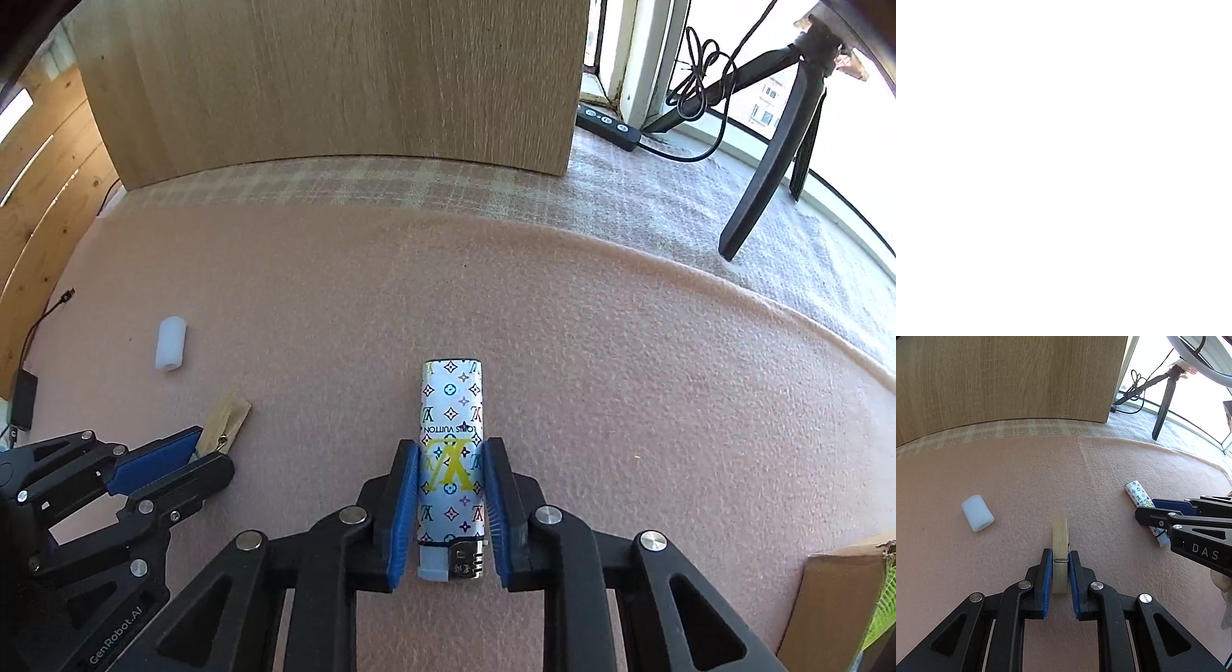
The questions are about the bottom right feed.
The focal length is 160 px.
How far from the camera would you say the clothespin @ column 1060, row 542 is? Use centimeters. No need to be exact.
Roughly 12 centimetres.
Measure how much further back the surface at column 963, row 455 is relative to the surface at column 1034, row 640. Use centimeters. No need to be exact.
Roughly 8 centimetres.
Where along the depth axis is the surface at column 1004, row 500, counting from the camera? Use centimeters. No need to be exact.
Roughly 14 centimetres.
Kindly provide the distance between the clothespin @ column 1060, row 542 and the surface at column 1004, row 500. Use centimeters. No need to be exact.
Roughly 7 centimetres.
